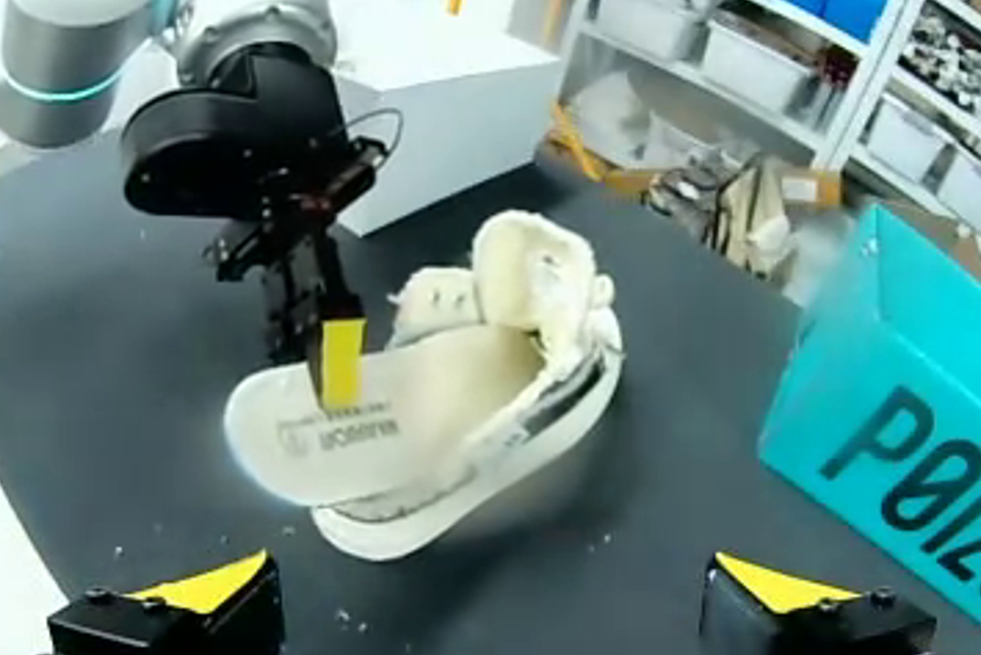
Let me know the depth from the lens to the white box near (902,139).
around 159.2 cm
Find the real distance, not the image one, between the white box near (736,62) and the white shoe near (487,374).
around 207.7 cm
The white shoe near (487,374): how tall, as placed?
around 11.9 cm
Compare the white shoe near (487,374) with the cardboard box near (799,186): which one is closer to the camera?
the white shoe
